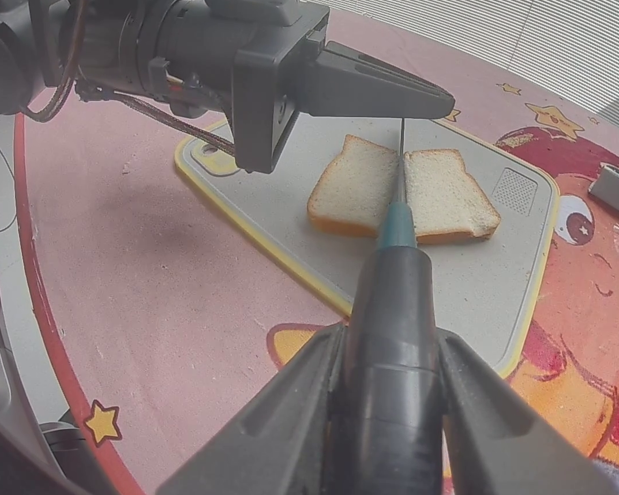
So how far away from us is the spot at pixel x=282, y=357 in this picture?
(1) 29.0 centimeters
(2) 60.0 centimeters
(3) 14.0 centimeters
(3) 14.0 centimeters
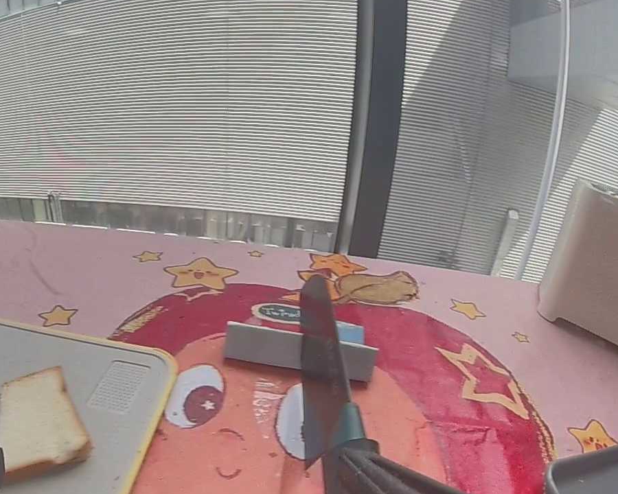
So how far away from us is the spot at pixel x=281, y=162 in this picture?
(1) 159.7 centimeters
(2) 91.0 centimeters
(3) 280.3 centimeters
(2) 91.0 centimeters
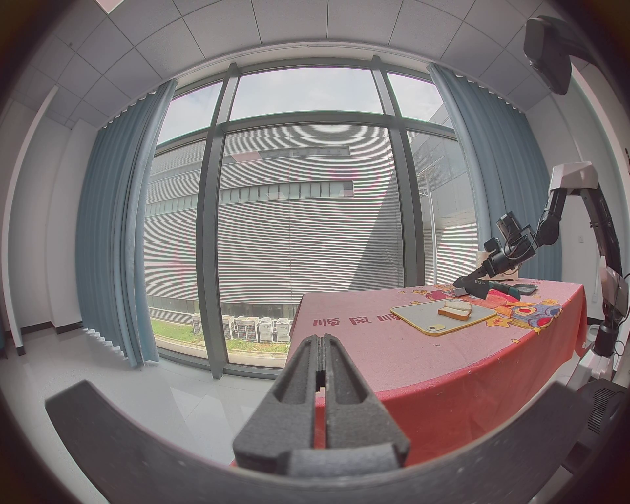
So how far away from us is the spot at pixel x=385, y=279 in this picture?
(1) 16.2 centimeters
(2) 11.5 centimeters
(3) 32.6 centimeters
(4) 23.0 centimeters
(4) 23.0 centimeters
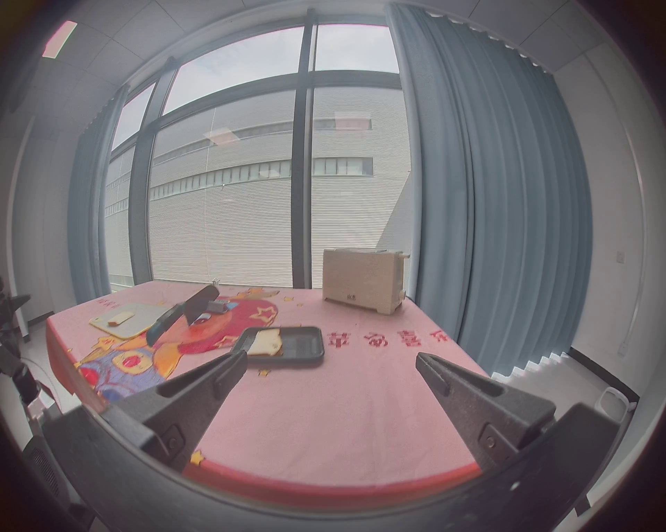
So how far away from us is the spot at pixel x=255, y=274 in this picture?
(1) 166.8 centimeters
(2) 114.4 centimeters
(2) 114.4 centimeters
